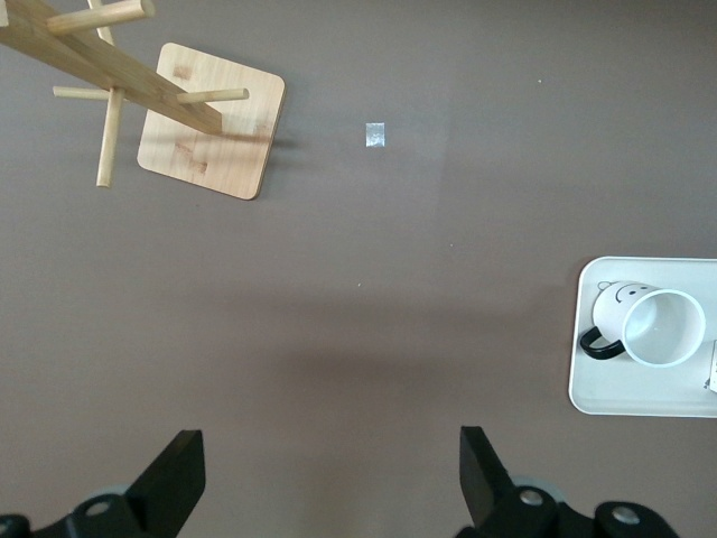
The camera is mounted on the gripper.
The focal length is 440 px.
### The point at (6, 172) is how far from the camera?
572 mm.

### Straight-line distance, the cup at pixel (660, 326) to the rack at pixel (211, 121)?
622 mm.

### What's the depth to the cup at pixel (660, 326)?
559 mm.

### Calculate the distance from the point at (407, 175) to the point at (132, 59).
330 mm.

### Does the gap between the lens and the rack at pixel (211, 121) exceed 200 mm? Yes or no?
Yes.

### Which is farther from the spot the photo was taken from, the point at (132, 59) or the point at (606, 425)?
The point at (606, 425).

